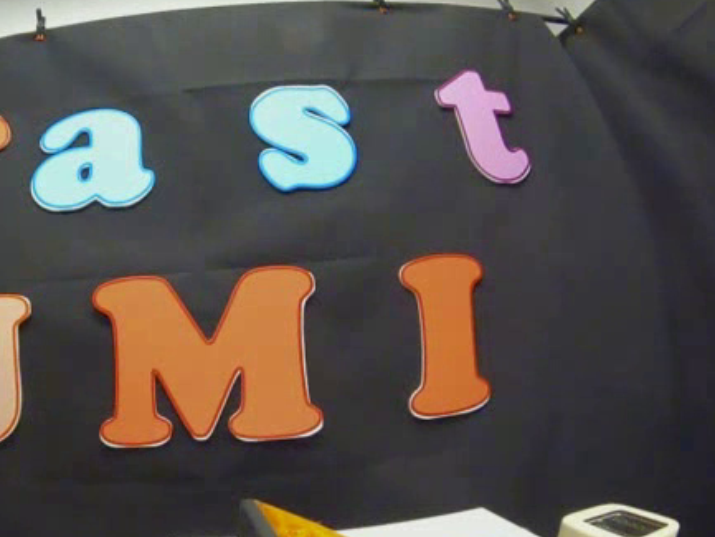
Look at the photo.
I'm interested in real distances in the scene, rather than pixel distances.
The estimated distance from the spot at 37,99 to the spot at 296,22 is 59.1 centimeters.
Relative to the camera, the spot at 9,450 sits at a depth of 64.9 centimeters.
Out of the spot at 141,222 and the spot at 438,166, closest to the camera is the spot at 141,222.
